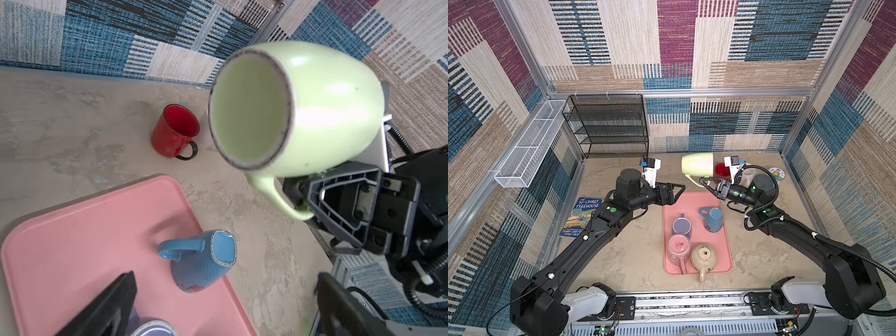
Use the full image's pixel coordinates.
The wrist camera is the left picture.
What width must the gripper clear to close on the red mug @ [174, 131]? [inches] Something like 3.7in.
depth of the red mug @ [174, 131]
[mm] Estimated at 427mm.
